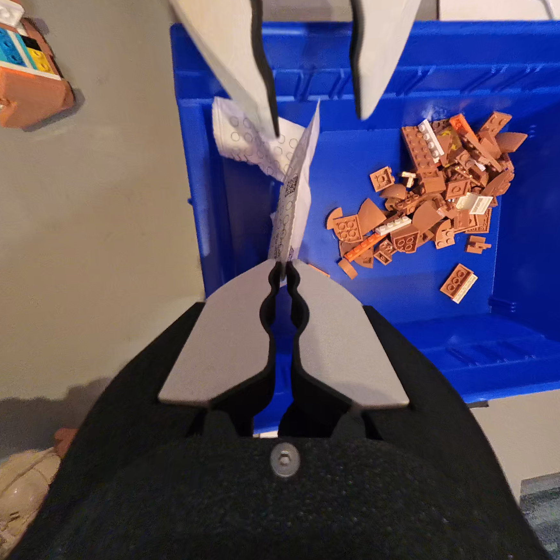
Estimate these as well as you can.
Hey, which is nearer the camera, the point at 523,534 or the point at 191,111?
=> The point at 523,534
how far past the point at 247,101 is the point at 353,268, depth-wise
=> About 14.7 centimeters
So how far away from us is the point at 539,303 in this picture?
=> About 22.6 centimeters
